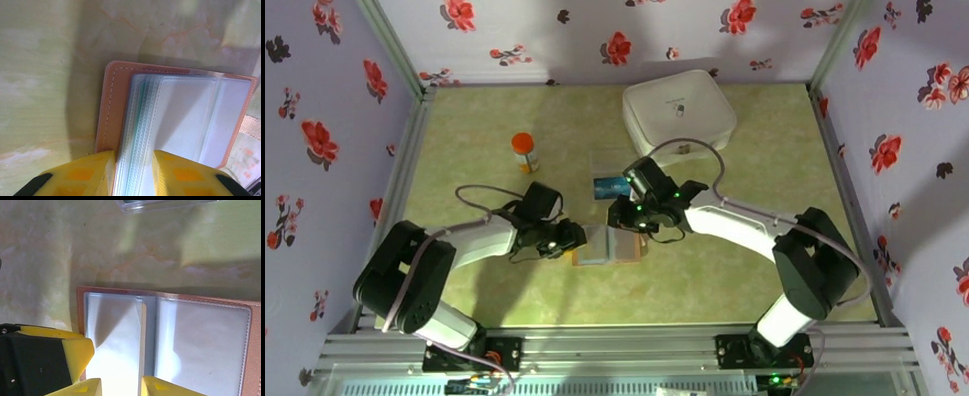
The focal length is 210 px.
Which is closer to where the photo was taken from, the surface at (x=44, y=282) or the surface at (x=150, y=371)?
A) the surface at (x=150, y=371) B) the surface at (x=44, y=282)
A
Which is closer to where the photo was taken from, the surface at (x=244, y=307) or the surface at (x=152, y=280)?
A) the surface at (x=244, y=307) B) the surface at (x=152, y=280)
A
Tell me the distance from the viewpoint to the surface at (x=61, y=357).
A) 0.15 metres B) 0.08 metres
A
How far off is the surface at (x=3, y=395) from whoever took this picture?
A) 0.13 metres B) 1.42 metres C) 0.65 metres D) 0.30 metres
A
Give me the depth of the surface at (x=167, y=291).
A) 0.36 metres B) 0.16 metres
B
